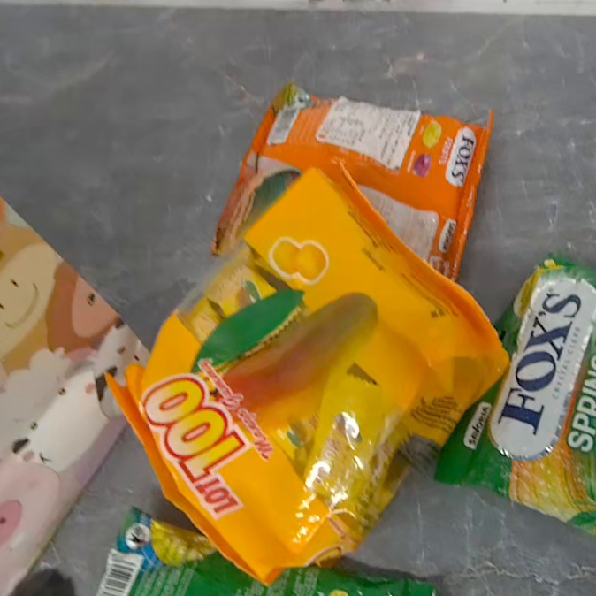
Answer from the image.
From the camera's viewpoint, on which side of the orange snack packet located at (415, 156) is the yellow mango packet located at (314, 373) located: left or right?
A. right
B. left
B. left
Someone faces the lens and wants the orange snack packet located at (415, 156). Starting from the yellow mango packet located at (314, 373), which way should they reach, their right or left?
A. right
B. left
B. left
